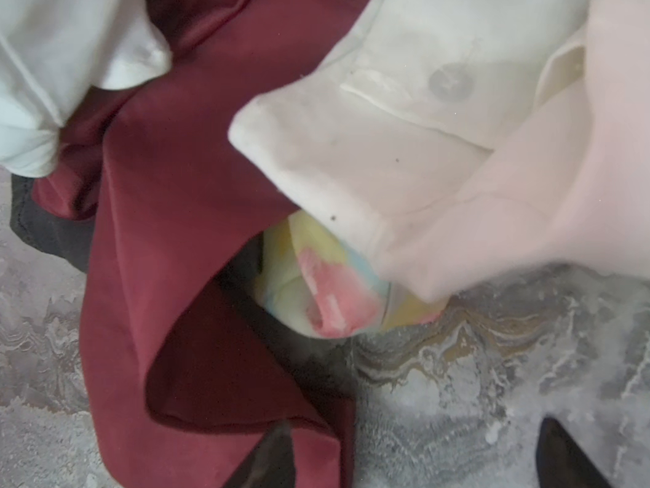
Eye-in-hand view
- I need the actual distance from the point at (129, 63) to the cloth near (323, 287), not the on-screen one. Roughly is fine.
- 9 cm
- Please tell me the depth of the point at (491, 312) as seen from the camera. Roughly is fine.
- 14 cm
- How much distance separates the camera from the cloth near (323, 287)? Roughly is fine.
- 12 cm
